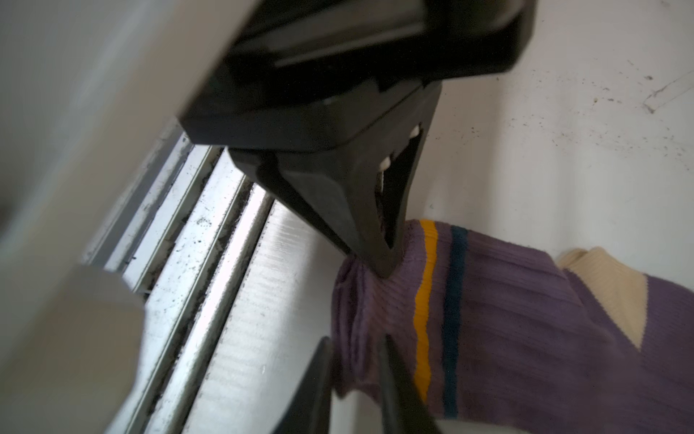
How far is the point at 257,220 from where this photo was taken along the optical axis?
0.153m

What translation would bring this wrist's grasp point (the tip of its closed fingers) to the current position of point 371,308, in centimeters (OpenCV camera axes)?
(0.8, -1.3, 0.7)

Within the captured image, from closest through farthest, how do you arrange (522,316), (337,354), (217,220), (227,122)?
(227,122), (337,354), (522,316), (217,220)

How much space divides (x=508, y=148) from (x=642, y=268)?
0.109 meters

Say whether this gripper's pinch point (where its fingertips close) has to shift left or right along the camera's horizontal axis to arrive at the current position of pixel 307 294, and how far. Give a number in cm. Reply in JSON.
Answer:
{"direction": "left", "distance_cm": 2.7}

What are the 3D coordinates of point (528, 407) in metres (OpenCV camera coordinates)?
(0.082, 0.087, 0.115)

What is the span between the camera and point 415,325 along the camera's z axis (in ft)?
0.388

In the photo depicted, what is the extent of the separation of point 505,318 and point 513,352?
1.5 cm

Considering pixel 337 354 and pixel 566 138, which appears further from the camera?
pixel 566 138

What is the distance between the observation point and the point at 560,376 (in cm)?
11.6

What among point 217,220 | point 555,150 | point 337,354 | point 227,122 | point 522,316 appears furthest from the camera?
point 555,150

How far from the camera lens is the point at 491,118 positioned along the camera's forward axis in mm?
187

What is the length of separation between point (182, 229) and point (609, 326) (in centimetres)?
24.4

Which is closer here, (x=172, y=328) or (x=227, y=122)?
(x=227, y=122)

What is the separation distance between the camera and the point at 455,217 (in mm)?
160

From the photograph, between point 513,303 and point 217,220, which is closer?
point 513,303

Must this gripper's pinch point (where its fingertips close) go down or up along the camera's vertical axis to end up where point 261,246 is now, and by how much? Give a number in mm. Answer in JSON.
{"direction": "up", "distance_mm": 31}

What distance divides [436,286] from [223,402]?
12.2cm

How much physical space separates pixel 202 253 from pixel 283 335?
0.066 metres

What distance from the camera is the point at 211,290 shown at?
13.8 cm

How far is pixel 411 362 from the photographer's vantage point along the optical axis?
0.080 meters

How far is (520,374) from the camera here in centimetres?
11.7

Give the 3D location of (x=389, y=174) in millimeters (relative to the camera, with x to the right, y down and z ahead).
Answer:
(15, -15, 106)

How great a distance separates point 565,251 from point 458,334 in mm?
96

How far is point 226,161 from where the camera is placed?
0.163 metres

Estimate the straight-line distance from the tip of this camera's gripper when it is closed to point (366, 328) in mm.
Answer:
9

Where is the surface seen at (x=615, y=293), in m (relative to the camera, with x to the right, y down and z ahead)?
(0.145, 0.043, 0.136)
